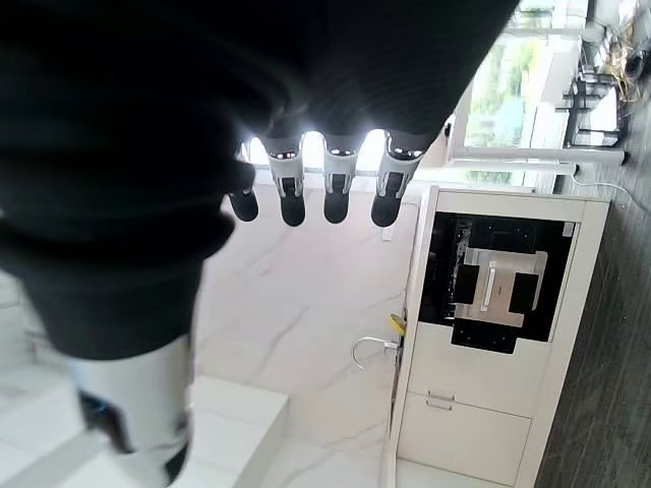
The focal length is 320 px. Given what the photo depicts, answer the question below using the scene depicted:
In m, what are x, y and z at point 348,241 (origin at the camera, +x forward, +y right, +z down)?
(2.034, 0.256, -0.119)

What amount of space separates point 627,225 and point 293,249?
1589 millimetres

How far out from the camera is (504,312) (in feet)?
4.703

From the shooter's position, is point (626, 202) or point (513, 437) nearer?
point (626, 202)

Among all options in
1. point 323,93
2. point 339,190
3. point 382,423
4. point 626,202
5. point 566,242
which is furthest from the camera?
point 382,423

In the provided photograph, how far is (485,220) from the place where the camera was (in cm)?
139.2

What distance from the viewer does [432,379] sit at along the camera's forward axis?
1.566 metres

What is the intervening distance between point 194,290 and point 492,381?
1.781 meters

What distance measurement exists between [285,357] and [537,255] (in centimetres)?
161.9

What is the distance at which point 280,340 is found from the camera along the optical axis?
2.250 m

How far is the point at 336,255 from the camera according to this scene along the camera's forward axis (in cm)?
206.7

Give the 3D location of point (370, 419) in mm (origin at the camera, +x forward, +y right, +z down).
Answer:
(2210, 433, 1101)

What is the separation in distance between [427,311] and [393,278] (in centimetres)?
51.1

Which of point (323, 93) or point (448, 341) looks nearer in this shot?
point (323, 93)

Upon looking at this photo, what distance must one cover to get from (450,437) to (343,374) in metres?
0.768

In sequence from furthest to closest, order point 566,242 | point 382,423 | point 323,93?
point 382,423, point 566,242, point 323,93

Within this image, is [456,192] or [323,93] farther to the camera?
[456,192]

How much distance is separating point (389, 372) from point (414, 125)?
2.242m

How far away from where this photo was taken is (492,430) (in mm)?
1541

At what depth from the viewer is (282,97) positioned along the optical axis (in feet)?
0.218

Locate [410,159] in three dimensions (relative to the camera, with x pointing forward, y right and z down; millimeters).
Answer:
(117, 38, -37)

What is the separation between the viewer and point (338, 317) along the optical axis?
2.135 metres

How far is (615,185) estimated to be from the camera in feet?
3.903
